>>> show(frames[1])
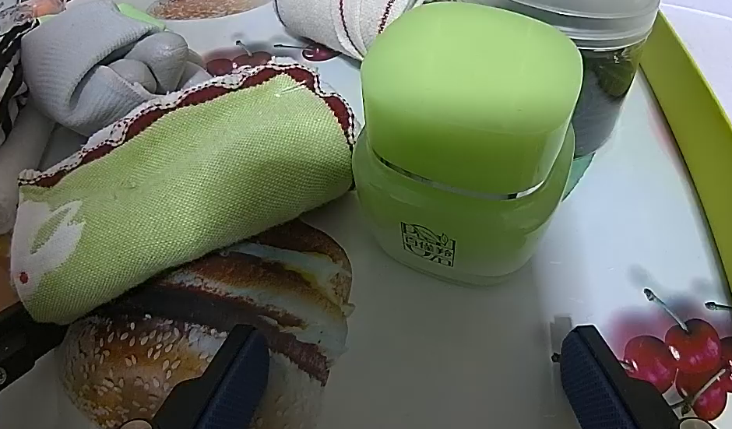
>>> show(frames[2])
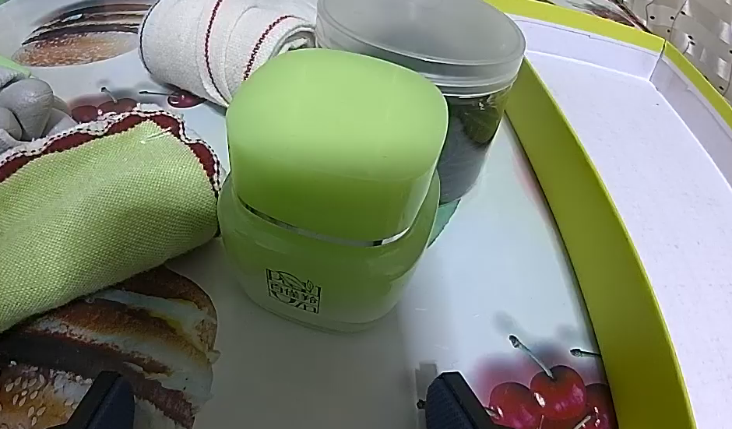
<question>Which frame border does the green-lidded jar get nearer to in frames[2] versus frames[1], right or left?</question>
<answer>left</answer>
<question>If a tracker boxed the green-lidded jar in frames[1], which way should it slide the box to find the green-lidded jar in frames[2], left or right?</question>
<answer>left</answer>
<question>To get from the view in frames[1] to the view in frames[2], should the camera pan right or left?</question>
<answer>right</answer>
